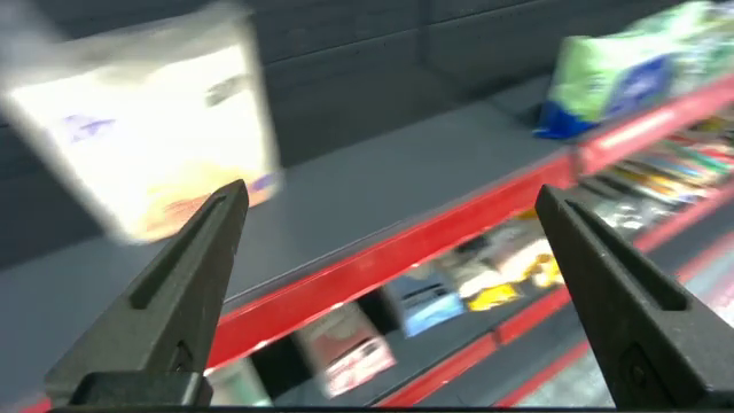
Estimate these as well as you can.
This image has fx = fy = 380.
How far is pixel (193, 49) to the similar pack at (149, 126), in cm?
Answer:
7.0 centimetres.
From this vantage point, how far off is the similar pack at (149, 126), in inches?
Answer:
11.5 inches.
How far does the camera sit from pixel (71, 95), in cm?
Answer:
26.3 centimetres.
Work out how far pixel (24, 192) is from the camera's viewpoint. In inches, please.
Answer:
17.2 inches.
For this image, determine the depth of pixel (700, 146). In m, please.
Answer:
1.041 metres.
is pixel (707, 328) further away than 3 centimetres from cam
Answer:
Yes.
